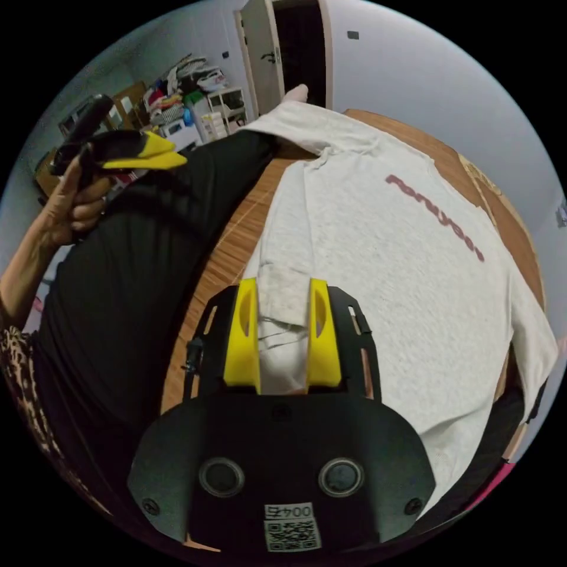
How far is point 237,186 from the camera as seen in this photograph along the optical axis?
0.291 meters

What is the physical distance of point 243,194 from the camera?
31.7 cm

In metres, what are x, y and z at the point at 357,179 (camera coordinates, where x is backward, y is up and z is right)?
(-0.292, 0.234, 0.156)

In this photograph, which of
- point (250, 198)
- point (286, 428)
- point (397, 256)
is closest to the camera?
point (286, 428)

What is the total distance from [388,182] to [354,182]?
93mm

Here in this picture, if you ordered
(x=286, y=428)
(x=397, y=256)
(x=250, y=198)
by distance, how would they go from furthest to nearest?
(x=250, y=198), (x=397, y=256), (x=286, y=428)

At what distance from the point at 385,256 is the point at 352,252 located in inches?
2.14

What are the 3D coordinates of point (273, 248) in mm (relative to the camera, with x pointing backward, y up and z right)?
(-188, 46, -14)

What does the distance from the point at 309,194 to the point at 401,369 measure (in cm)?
32.0

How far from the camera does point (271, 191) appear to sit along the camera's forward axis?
31.1 cm

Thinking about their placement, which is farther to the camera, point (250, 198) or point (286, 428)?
point (250, 198)

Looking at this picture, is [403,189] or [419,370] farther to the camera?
[403,189]

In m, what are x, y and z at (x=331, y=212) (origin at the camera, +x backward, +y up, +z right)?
(-0.261, 0.130, 0.079)

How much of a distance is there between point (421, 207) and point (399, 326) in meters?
0.276

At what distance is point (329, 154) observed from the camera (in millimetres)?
328

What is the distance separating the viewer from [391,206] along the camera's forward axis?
10.27 inches

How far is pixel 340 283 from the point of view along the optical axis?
8.49 inches

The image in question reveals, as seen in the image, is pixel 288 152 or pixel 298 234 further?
pixel 288 152

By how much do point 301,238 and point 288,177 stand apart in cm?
12.4

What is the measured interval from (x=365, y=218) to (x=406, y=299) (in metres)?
0.151

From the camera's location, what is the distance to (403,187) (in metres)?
0.283

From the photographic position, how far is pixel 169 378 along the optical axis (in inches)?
8.06

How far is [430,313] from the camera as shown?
0.187m
